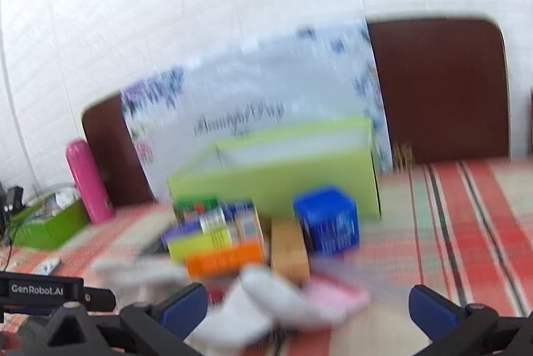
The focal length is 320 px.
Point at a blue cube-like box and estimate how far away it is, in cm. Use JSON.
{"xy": [327, 217], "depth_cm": 30.7}
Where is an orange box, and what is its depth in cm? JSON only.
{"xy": [226, 262], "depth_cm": 28.3}
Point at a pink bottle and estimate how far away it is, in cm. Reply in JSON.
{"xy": [88, 181], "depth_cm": 57.1}
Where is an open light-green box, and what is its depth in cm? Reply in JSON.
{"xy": [281, 177], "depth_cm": 36.7}
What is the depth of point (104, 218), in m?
0.60
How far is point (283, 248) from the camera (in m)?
0.29
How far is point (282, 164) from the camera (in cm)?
35.9
